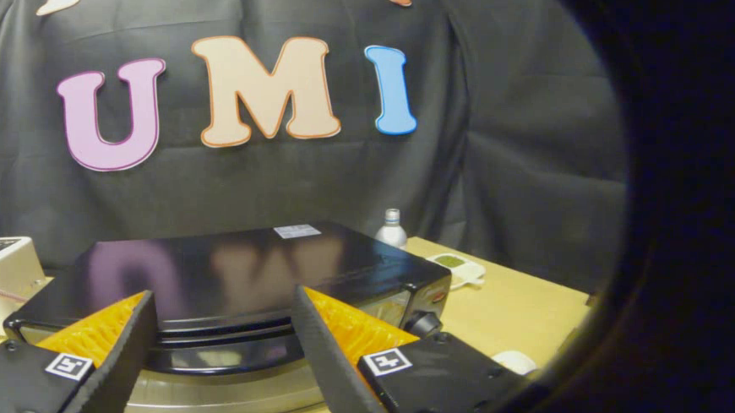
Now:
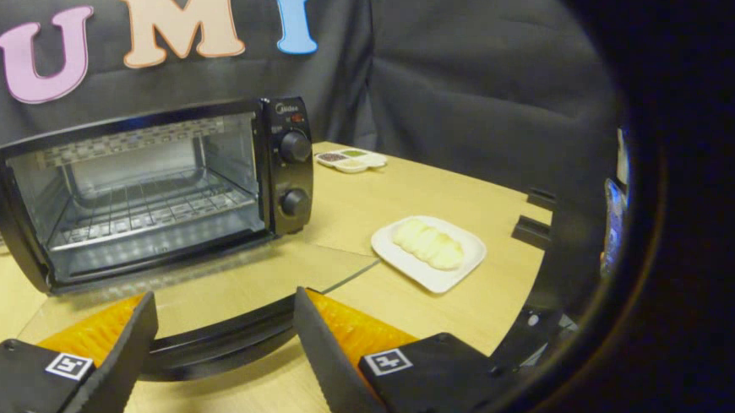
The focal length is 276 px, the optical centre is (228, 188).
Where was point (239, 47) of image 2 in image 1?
[335, 127]
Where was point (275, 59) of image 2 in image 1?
[372, 141]
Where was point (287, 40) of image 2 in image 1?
[386, 117]
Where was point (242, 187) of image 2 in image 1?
hidden
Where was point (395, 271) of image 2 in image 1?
out of view
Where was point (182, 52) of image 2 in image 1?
[269, 131]
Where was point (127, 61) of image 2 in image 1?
[205, 137]
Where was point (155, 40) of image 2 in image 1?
[238, 112]
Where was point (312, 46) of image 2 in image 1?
[411, 123]
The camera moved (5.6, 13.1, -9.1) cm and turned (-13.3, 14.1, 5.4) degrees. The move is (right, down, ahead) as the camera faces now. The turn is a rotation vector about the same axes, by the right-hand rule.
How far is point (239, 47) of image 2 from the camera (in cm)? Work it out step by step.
Same point in image 1: (335, 127)
Lens distortion: too large to triangulate
Depth by eye ≈ 73.9 cm
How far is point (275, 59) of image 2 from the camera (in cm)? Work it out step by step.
Same point in image 1: (372, 141)
Lens distortion: too large to triangulate
Depth by eye ≈ 79.1 cm
